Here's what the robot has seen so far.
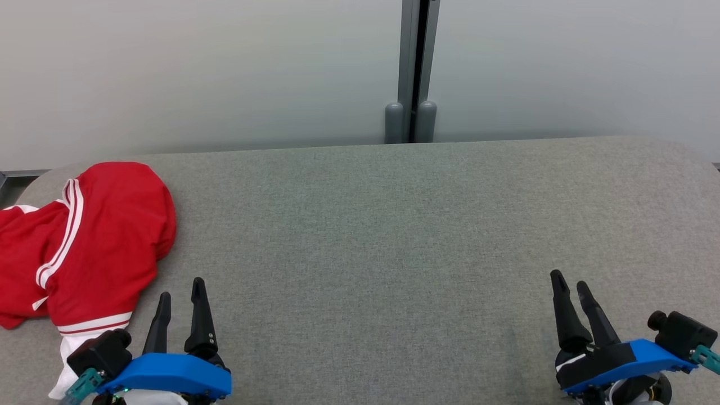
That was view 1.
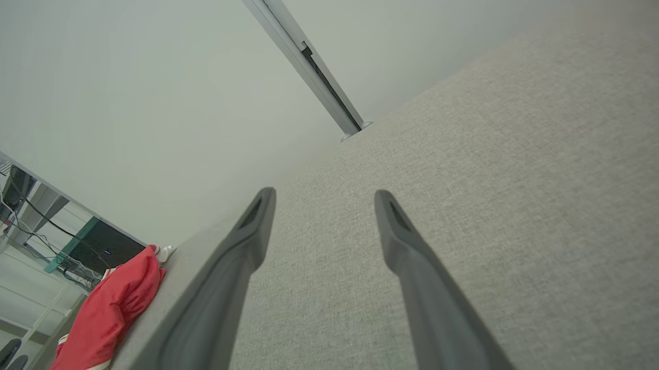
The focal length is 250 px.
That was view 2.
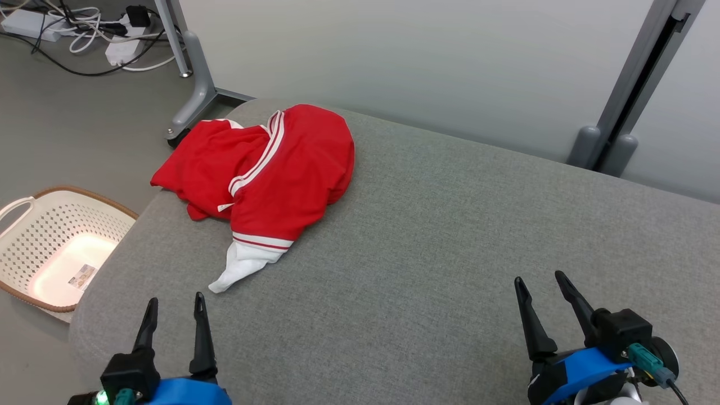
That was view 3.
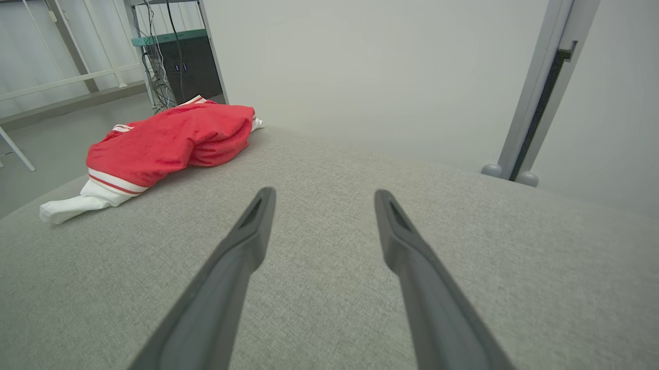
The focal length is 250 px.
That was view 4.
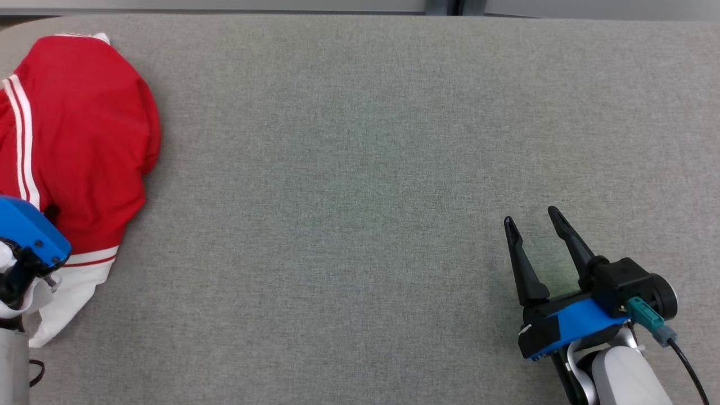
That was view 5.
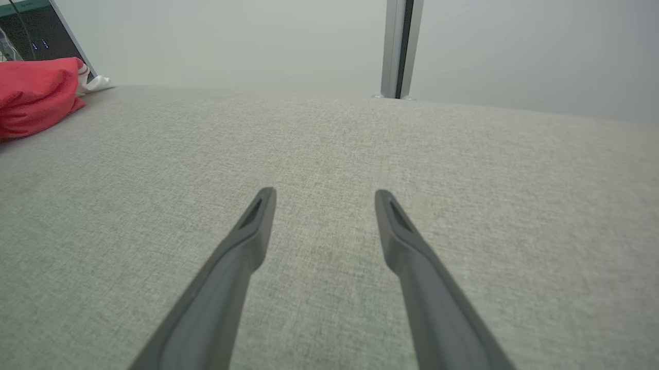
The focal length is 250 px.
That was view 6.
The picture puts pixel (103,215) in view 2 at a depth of 97.4cm.
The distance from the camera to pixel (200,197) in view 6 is 17.6cm.
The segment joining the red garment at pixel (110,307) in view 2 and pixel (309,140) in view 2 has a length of 56.0cm.
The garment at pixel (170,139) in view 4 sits 33.2cm from the camera.
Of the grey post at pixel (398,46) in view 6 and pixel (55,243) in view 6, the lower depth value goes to pixel (55,243) in view 6.
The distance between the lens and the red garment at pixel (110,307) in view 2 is 38.4cm.
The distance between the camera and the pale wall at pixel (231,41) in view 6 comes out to 61.7cm.
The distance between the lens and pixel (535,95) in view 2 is 22.5cm.
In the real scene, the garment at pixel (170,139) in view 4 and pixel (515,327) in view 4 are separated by 40.7cm, point to point.
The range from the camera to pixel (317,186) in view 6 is 17.7cm.
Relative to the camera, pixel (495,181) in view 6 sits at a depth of 17.3cm.
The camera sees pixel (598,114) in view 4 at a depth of 42.8cm.
